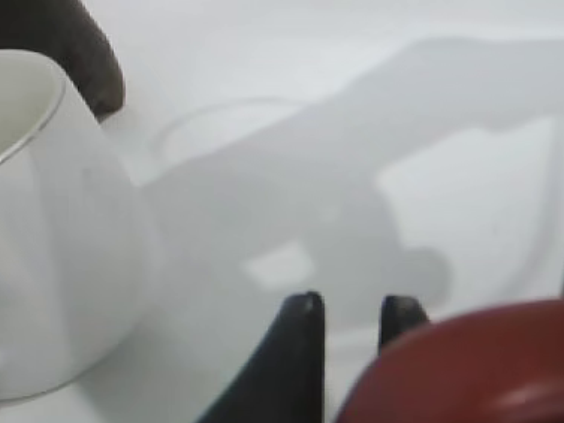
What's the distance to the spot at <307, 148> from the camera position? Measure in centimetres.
roughly 32.4 centimetres
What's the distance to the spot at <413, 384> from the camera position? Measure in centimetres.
roughly 7.3 centimetres
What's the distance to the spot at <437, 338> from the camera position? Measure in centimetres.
roughly 7.6 centimetres
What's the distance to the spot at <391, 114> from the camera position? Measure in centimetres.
roughly 33.0 centimetres
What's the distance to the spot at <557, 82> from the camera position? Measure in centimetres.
roughly 32.0 centimetres
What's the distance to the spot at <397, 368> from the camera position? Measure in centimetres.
roughly 7.6 centimetres
